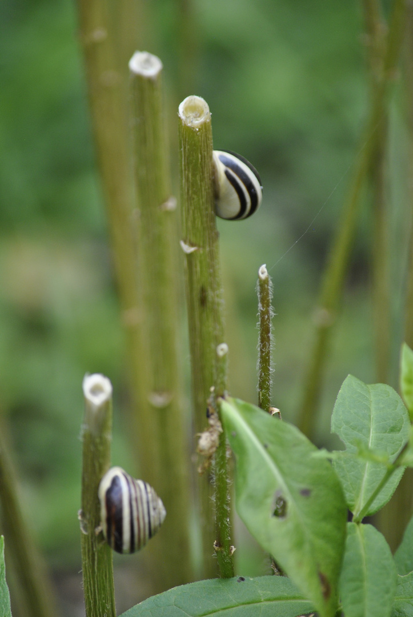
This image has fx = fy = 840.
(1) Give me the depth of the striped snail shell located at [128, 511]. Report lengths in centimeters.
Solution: roughly 17.7 centimetres
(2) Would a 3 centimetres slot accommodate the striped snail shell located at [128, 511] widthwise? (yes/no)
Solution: yes
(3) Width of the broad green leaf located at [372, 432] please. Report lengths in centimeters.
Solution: roughly 1.6 centimetres
